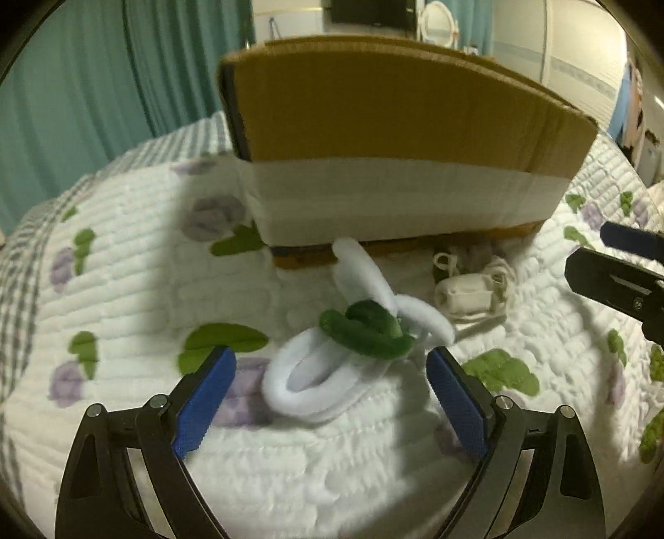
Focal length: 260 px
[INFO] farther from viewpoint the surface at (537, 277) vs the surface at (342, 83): The surface at (537, 277)
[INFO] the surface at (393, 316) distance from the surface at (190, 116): 214.6 centimeters
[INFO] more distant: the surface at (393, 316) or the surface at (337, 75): The surface at (393, 316)
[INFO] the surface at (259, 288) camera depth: 14.2 centimeters
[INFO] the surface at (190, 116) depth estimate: 145.3 centimeters
